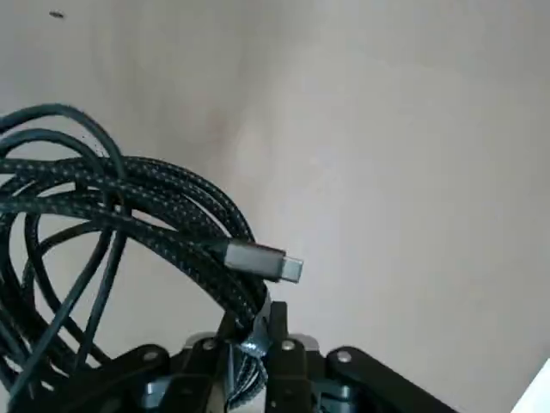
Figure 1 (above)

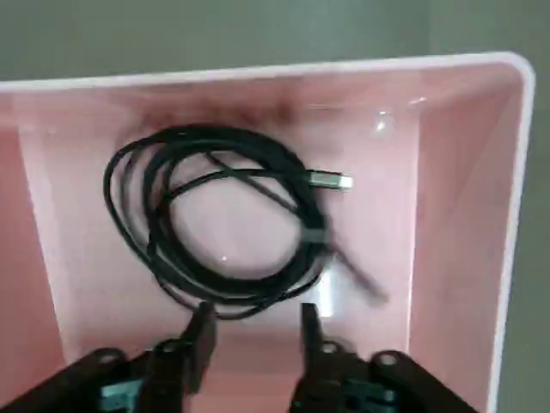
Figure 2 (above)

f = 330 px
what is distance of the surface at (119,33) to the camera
0.232 meters

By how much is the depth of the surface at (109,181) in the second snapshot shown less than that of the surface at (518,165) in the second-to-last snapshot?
0.113 meters

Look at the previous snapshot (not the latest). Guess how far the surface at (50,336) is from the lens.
0.144 meters

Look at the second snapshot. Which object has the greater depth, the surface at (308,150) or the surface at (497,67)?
the surface at (308,150)

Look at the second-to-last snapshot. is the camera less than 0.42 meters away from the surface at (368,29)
yes

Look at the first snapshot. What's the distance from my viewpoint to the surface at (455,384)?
0.494 meters

